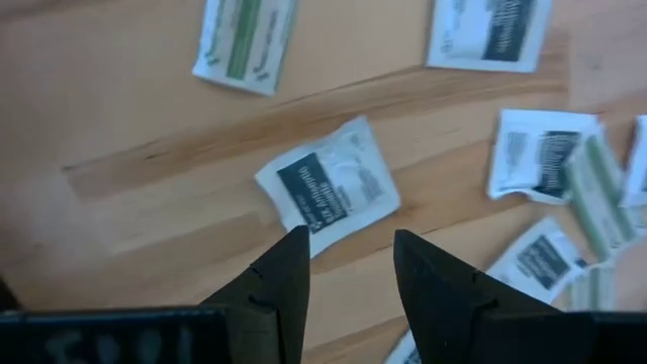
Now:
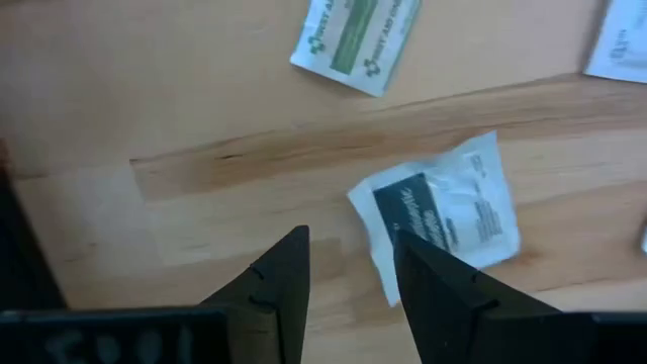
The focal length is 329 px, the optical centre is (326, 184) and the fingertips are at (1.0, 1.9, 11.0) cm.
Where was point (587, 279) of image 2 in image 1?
[455, 220]
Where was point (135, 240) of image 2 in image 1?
[79, 236]
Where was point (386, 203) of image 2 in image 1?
[289, 180]
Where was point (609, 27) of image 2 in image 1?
[437, 29]
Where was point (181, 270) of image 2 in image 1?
[125, 257]
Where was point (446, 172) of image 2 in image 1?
[332, 150]
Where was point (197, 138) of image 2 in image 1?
[122, 143]
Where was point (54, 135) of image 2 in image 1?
out of view
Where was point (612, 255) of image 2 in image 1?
[469, 199]
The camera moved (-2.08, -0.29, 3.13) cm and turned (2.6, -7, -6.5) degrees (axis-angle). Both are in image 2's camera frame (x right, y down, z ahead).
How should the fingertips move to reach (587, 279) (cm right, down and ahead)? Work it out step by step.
Same point in image 1: (455, 220)
Lens distortion: small
With the camera's turn undone = (455, 220) rotated by (-2.6, 7, 6.5) degrees = (499, 255)
Parallax in x = 499 - 587 = -88 px
Pixels from centre = 499 - 326 = 173 px
Depth = (focal length * move right - pixels from centre * move ahead) / parallax = (329 * (-2.08) - 173 * 3.13) / (-88) = (-684.32 - 541.49) / (-88) = -1225.81 / (-88) = 13.9 cm
Right of the camera ~ 11.2 cm
Down from the camera ~ 4.1 cm
From the fingertips = (right, down, depth) - fingertips = (11.2, 4.1, 13.9) - (1.0, 1.9, 11.0) = (10.2, 2.2, 2.9) cm
Between the fingers? no
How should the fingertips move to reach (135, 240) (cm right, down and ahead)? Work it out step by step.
Same point in image 1: (79, 236)
Lens distortion: small
With the camera's turn undone = (79, 236) rotated by (-2.6, 7, 6.5) degrees = (131, 223)
Parallax in y = 223 - 240 = -17 px
Pixels from centre = 223 - 184 = 39 px
Depth = (focal length * move down - pixels from centre * move ahead) / parallax = (329 * (-0.29) - 39 * 3.13) / (-17) = (-95.41 - 122.07) / (-17) = -217.48 / (-17) = 12.8 cm
Right of the camera = (x - centre x) * depth / focal length = (135 - 326) * 12.8 / 329 = -7.4 cm
Down from the camera = (y - centre y) * depth / focal length = (240 - 184) * 12.8 / 329 = 2.2 cm
From the fingertips = (right, down, depth) - fingertips = (-7.4, 2.2, 12.8) - (1.0, 1.9, 11.0) = (-8.4, 0.3, 1.8) cm
Between the fingers? no
